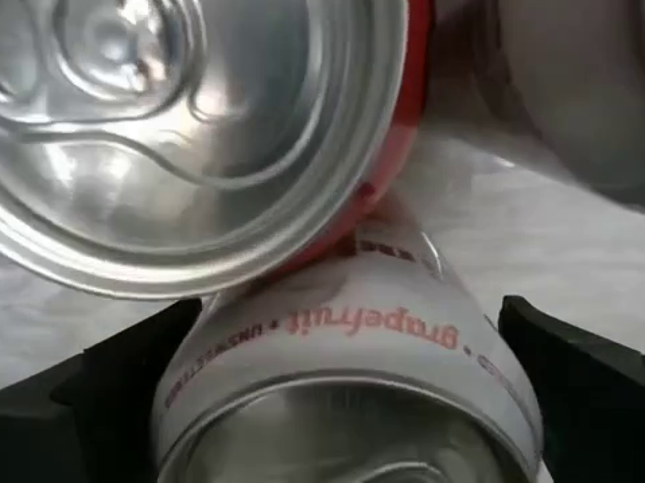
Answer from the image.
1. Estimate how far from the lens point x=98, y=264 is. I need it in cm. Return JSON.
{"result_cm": 6.6}
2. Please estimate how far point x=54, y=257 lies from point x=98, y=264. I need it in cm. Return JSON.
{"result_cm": 0.7}
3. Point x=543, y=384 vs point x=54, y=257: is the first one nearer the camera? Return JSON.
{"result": false}
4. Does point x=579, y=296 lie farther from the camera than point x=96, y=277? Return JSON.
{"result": true}
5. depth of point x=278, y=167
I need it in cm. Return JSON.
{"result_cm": 6.5}
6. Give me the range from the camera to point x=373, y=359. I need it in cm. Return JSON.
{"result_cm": 6.2}
